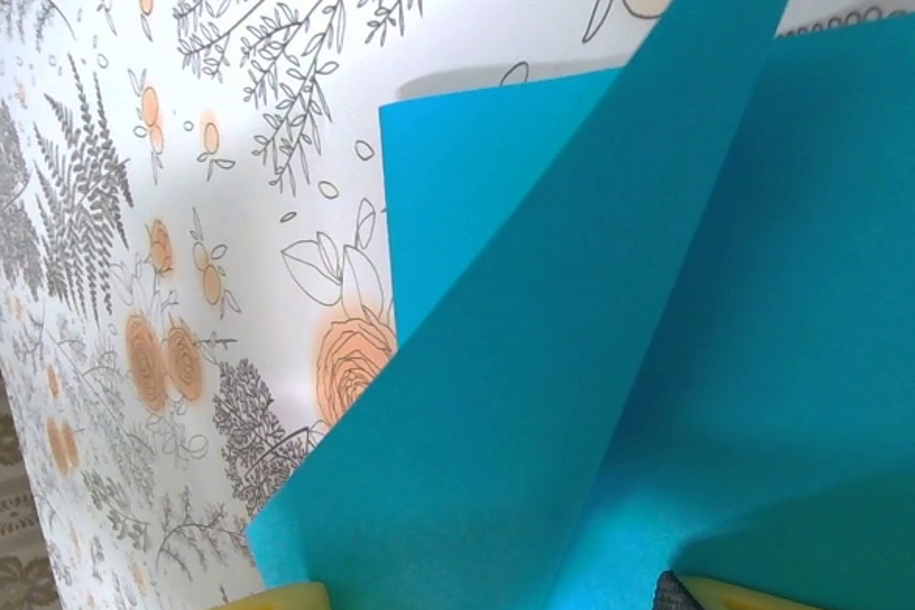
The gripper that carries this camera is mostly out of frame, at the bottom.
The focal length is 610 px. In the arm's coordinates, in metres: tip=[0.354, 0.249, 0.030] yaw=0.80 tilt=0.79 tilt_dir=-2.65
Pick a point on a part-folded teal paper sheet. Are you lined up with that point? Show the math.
Part-folded teal paper sheet: pixel (689, 272)
Where the gripper would land if lowered vertically: (504, 602)
Gap right in the image ≈ 0.020 m
Gap up in the image ≈ 0.050 m
Image right, in the arm's axes = (cos(yaw), sin(yaw)) = (cos(0.80), sin(0.80)) = (0.697, 0.717)
Image up, in the arm's axes = (-sin(yaw), cos(yaw)) = (-0.717, 0.697)
Move = gap right × image right + gap up × image up = 0.020 × (0.697, 0.717) + 0.050 × (-0.717, 0.697) = (-0.022, 0.049) m
Target = tip + move = (0.354, 0.249) + (-0.022, 0.049) = (0.332, 0.298) m
Distance to move = √((-0.022)² + 0.049²) = 0.054 m
Lined up (within 0.02 m)? 0.054 ≥ 0.02, so no
